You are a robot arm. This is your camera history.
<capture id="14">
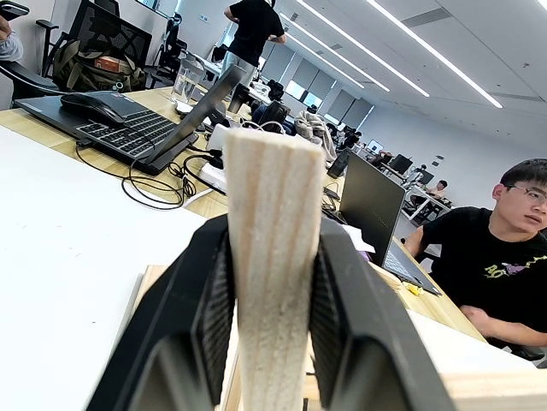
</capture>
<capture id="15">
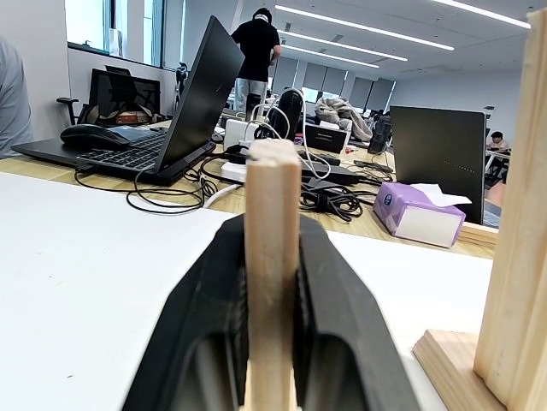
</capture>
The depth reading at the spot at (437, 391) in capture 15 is 181 mm.
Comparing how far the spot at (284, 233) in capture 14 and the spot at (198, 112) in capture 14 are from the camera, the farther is the spot at (198, 112) in capture 14.
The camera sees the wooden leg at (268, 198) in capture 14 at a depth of 66 mm.
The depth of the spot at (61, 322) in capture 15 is 174 mm.
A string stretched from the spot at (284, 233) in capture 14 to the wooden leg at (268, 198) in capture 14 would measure 10 mm.
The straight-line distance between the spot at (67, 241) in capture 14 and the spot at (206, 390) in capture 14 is 312 mm.
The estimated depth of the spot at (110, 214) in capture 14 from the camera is 357 mm.
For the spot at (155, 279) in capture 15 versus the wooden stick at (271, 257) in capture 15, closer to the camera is the wooden stick at (271, 257) in capture 15.
